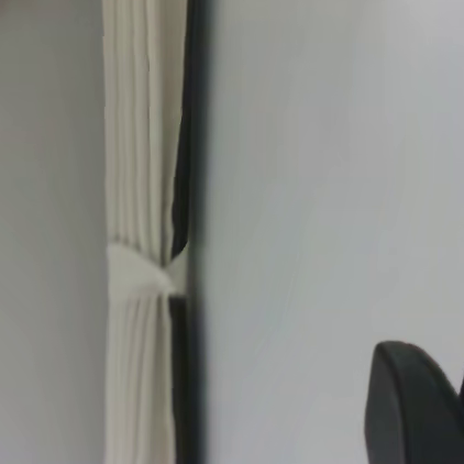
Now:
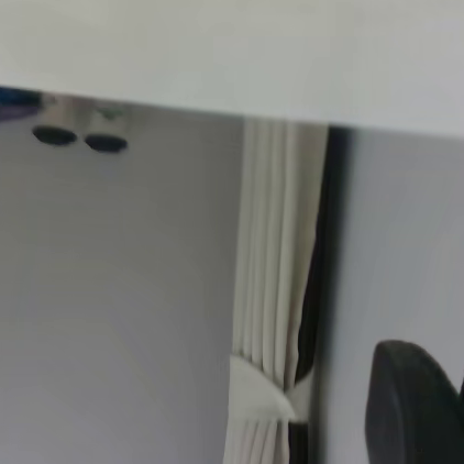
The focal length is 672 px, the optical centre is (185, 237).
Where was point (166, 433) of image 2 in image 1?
[49, 328]
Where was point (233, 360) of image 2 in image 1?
[110, 248]
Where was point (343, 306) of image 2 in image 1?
[213, 178]
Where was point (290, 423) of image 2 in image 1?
[170, 297]
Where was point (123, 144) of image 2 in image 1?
out of view
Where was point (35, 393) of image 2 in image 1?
out of view
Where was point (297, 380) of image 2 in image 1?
[173, 255]
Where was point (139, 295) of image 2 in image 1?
[7, 194]
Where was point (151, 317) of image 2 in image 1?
[22, 215]
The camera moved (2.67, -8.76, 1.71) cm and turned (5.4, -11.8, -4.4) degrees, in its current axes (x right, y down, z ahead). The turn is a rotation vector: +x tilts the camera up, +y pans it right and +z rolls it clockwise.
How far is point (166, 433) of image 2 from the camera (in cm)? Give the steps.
Same point in image 1: (49, 328)
Lens distortion: small
Corrected for the turn = (49, 328) rotated by (-5.4, 11.8, 4.4) degrees = (179, 386)
Parallax in y = 386 − 433 = -47 px
Pixels from centre = 386 − 237 = 149 px
Depth = (focal length × move down − pixels from centre × move ahead) ÷ parallax = (672 × (-8.76) − 149 × 1.71) ÷ (-47) = (-5886.72 − 254.79) ÷ (-47) = -6141.51 ÷ (-47) = 130.7 cm
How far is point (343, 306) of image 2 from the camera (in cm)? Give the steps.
Same point in image 1: (213, 178)
Lens distortion: small
Corrected for the turn = (213, 178) rotated by (-5.4, 11.8, 4.4) degrees = (357, 249)
Parallax in y = 249 − 306 = -57 px
Pixels from centre = 249 − 237 = 12 px
Depth = (focal length × move down − pixels from centre × move ahead) ÷ parallax = (672 × (-8.76) − 12 × 1.71) ÷ (-57) = (-5886.72 − 20.52) ÷ (-57) = -5907.24 ÷ (-57) = 103.6 cm
